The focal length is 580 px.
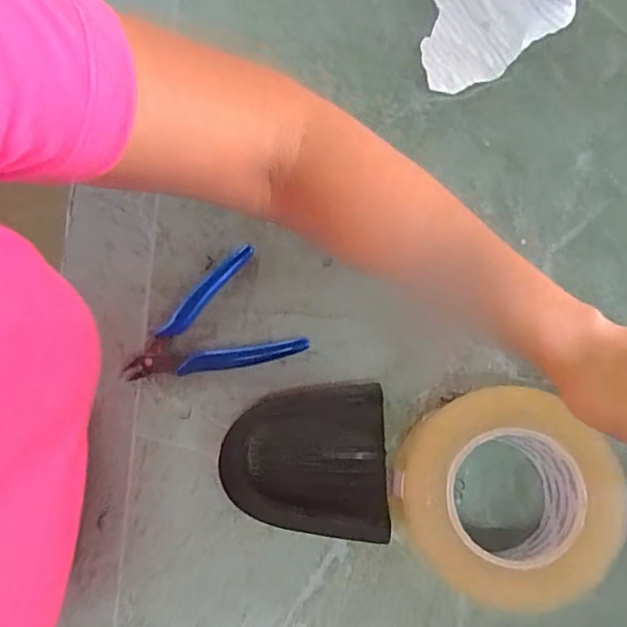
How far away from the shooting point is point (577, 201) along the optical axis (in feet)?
1.485

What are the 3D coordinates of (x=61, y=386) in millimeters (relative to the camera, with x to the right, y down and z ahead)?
(-118, 35, 265)

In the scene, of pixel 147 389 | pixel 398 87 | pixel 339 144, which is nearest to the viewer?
pixel 339 144

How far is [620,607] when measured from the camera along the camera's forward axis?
36.2 cm

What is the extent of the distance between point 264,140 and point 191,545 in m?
0.255

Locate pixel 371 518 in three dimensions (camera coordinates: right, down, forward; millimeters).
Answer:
(35, 125, 343)

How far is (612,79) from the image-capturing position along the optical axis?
1.583 feet

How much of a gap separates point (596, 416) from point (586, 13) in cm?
34.2

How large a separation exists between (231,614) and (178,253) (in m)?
0.253

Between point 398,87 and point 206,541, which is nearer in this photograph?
point 206,541

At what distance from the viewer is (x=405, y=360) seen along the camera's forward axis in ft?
1.324

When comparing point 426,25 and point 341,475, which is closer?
point 341,475

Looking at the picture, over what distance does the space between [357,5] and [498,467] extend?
37.9 centimetres

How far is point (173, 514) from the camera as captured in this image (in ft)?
1.223

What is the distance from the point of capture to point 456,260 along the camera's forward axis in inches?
12.83

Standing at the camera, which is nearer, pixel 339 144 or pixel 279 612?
pixel 339 144

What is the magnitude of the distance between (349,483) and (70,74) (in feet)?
0.850

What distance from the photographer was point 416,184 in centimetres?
31.9

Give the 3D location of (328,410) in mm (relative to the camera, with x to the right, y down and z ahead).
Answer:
(9, 63, 370)

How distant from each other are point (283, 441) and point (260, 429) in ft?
0.054

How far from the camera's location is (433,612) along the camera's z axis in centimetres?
36.2

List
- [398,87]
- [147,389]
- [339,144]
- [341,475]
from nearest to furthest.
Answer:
[339,144] < [341,475] < [147,389] < [398,87]

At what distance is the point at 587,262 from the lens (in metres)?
0.441
